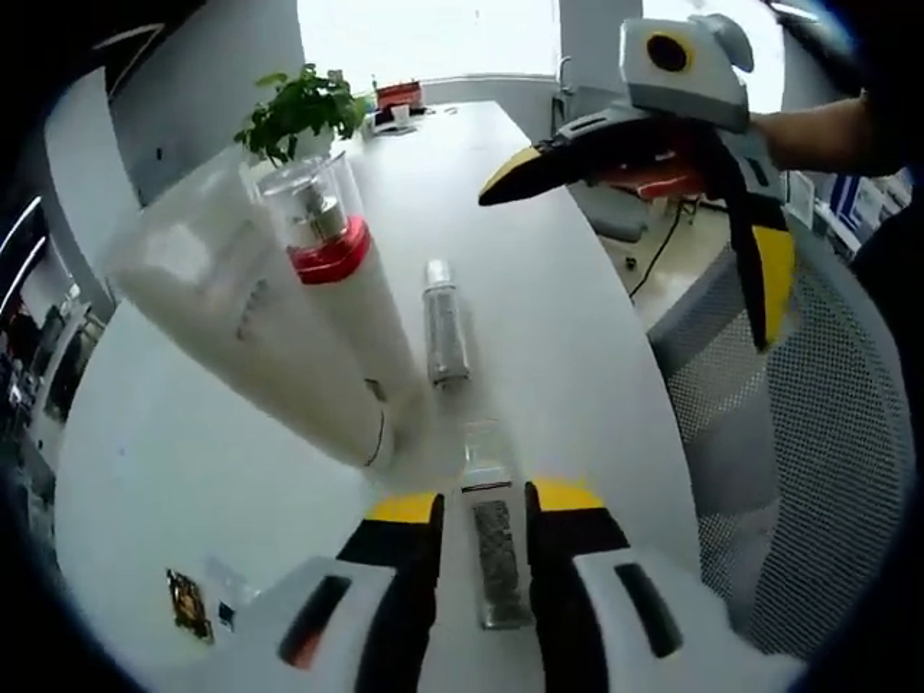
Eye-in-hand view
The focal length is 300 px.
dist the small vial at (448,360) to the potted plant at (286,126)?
79.2 cm
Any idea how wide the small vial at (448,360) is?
2.6 cm
